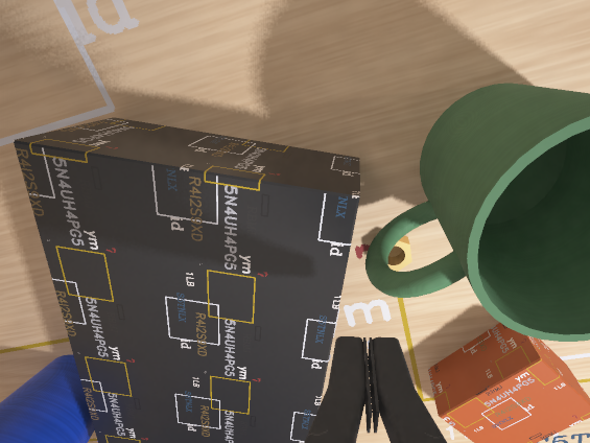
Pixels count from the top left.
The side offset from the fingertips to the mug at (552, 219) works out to 9.3 cm to the right.
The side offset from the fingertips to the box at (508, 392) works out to 8.8 cm to the right.
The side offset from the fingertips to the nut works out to 2.7 cm to the right.
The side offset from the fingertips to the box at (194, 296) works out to 7.3 cm to the left.
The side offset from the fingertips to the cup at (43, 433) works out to 19.0 cm to the left.
